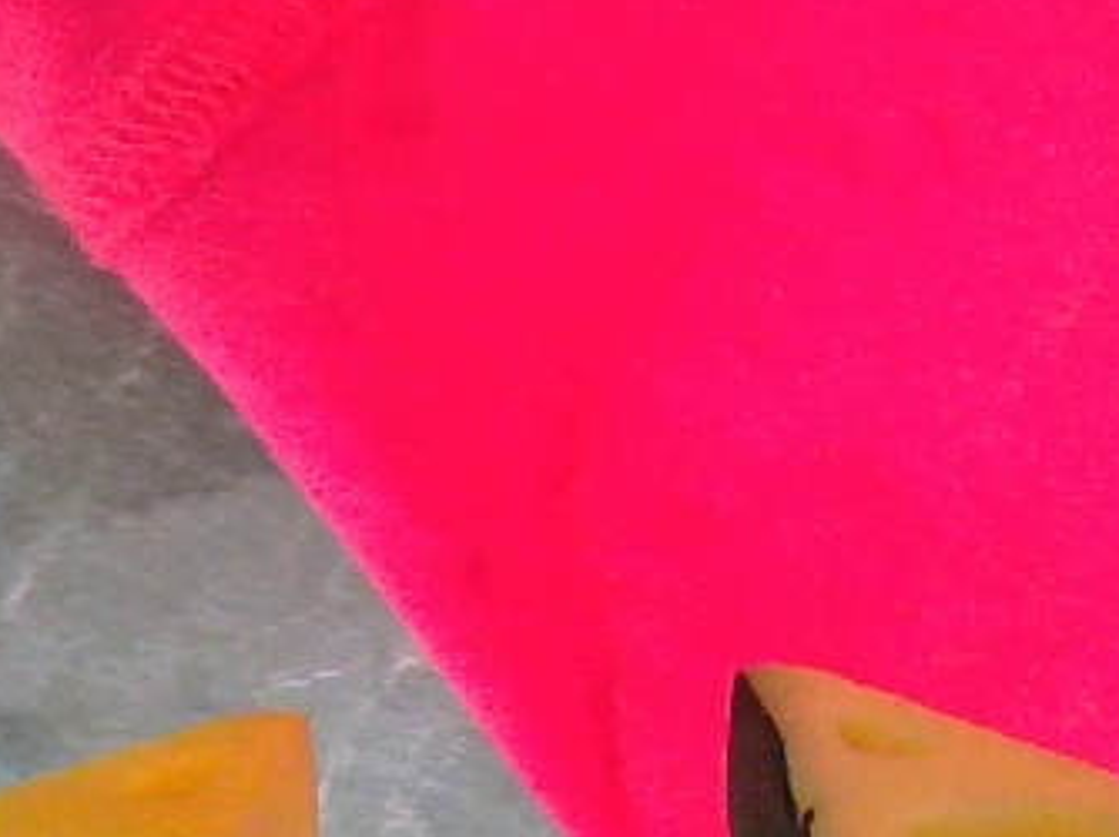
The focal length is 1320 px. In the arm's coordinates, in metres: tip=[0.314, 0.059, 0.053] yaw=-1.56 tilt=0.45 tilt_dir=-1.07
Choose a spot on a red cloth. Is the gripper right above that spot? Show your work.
Red cloth: pixel (842, 102)
Spot straight below the gripper: (373, 535)
Gap right in the picture ~ 0.051 m
Gap up in the picture ~ 0.038 m
Picture right, in the arm's axes = (cos(yaw), sin(yaw)) = (cos(-1.56), sin(-1.56)) = (0.011, -1.000)
Picture up, in the arm's axes = (-sin(yaw), cos(yaw)) = (1.000, 0.011)
Move = gap right * picture right + gap up * picture up = 0.051 * (0.011, -1.000) + 0.038 * (1.000, 0.011) = (0.039, -0.051) m
Goal = tip + move = (0.314, 0.059) + (0.039, -0.051) = (0.353, 0.008) m
Length of the move = sqrt(0.039**2 + (-0.051)**2) = 0.064 m
Lined up (within 0.02 m)? 0.064 >= 0.02, so no
